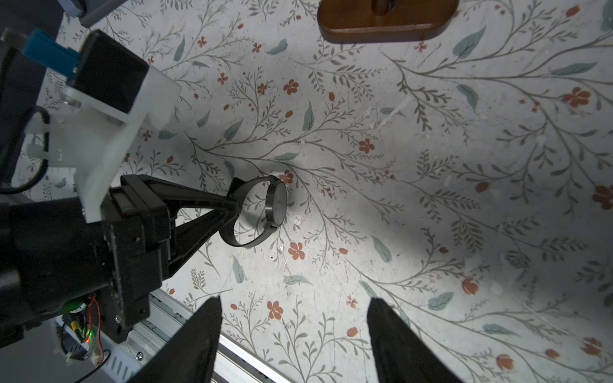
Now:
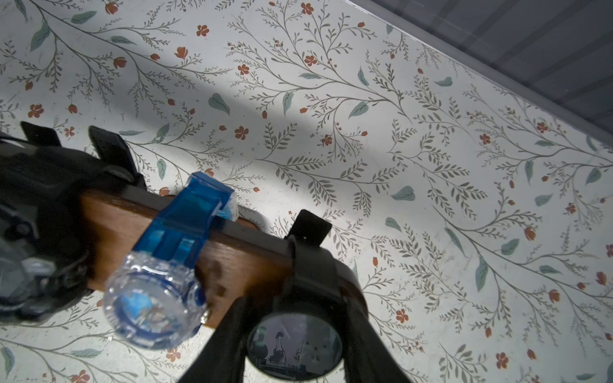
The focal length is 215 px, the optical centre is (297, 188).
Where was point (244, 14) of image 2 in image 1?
out of view
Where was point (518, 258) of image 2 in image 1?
out of view
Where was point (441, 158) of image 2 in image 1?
out of view
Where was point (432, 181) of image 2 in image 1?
out of view
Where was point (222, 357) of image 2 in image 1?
on the gripper
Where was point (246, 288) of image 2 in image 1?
moved
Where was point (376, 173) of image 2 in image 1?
out of view
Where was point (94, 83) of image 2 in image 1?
out of view
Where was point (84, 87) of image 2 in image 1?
out of view
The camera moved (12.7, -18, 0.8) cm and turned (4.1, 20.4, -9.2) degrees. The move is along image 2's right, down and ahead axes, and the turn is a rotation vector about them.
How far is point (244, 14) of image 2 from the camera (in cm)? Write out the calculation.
Same point in image 1: out of view, so can't triangulate
Depth ≈ 29.2 cm
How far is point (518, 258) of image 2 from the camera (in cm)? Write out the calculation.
Same point in image 1: out of view, so can't triangulate
Depth ≈ 27.8 cm
